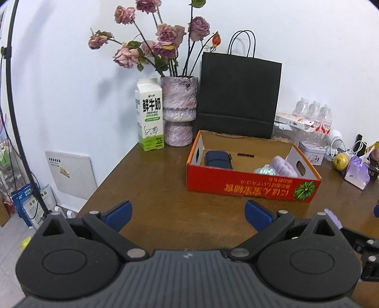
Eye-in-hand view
**Question:** How wide is the milk carton at (150,116) where the fingers would close on it (cm)?
**Answer:** 7.9

**Question:** camera to the milk carton at (150,116) distance pls
In cm, please.
**Answer:** 52.7

**Question:** What depth would a depth sensor at the camera report for the black paper bag at (239,97) (cm)?
**Answer:** 50.8

